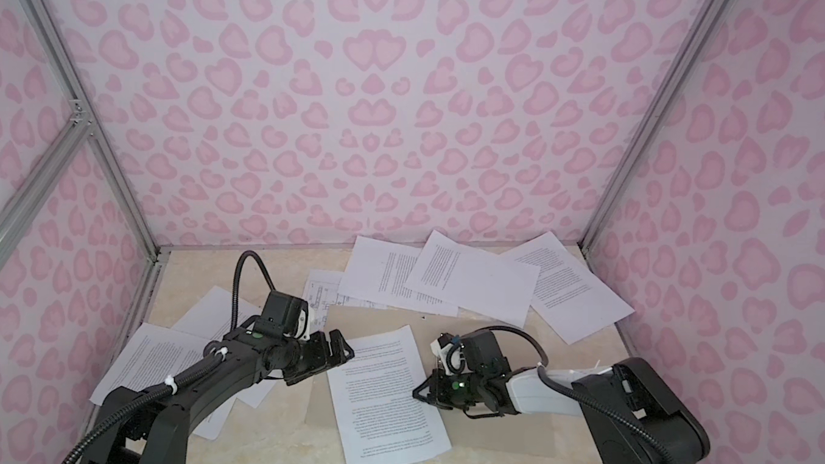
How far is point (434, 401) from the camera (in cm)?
84.7
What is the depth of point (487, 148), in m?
1.048
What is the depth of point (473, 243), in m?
1.262
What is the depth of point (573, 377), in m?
0.583
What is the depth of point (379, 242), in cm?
124.8
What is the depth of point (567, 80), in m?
0.927
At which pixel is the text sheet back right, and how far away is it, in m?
(569, 293), 1.125 m
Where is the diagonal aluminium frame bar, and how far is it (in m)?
(52, 157), 0.842 m
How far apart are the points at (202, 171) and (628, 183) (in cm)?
101.1
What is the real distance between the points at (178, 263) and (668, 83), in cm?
118.1
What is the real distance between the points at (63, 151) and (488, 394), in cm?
88.3
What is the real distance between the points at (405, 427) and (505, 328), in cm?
28.1
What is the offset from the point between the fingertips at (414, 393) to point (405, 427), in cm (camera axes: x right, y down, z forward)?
-2.4, 5.6, -4.4
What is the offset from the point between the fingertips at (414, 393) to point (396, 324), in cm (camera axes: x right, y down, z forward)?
-2.7, -13.5, 10.7
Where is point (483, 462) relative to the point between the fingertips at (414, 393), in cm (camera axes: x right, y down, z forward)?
11.8, 11.0, -8.7
